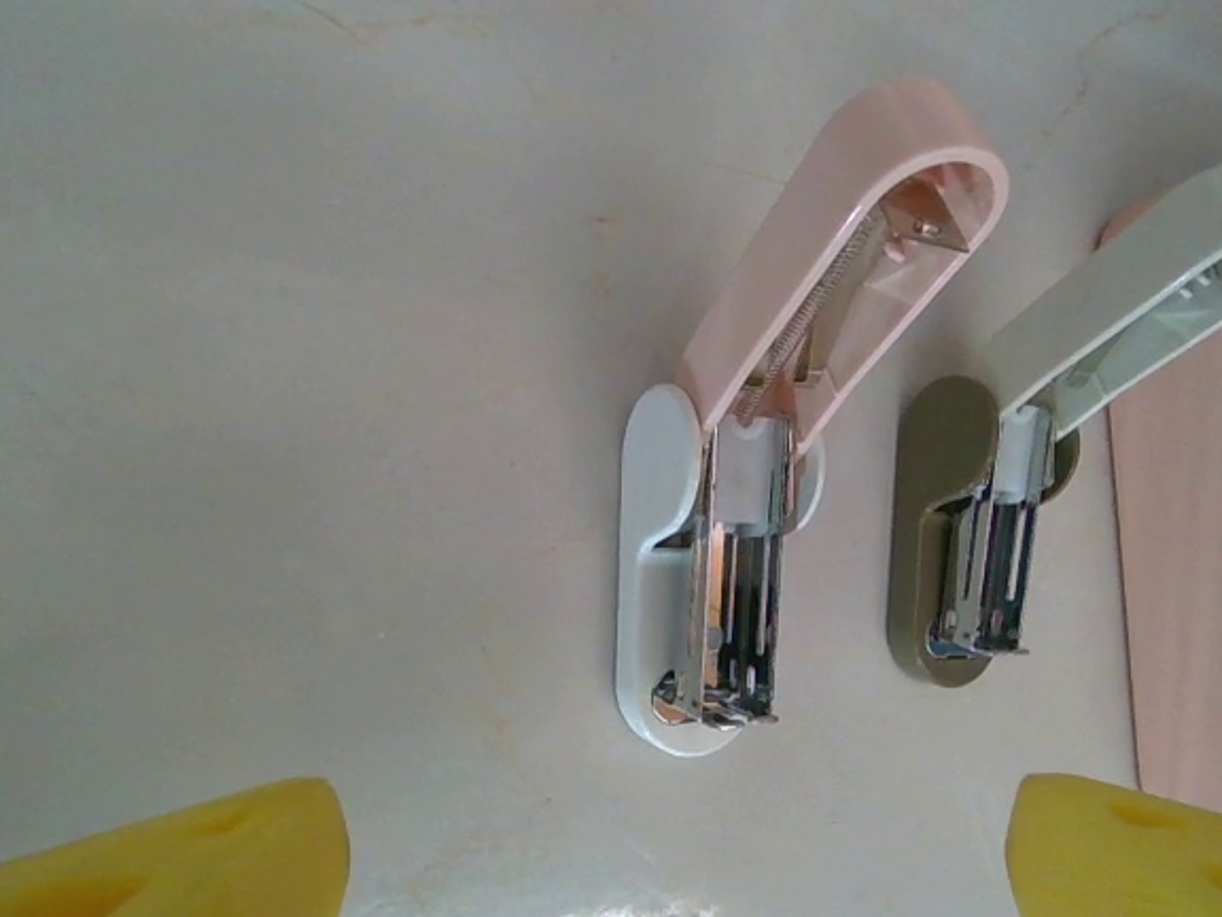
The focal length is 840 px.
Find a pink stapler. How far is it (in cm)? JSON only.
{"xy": [896, 196], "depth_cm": 10.7}
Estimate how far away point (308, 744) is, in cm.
12.9
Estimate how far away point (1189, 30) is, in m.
0.233
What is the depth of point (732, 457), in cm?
13.9
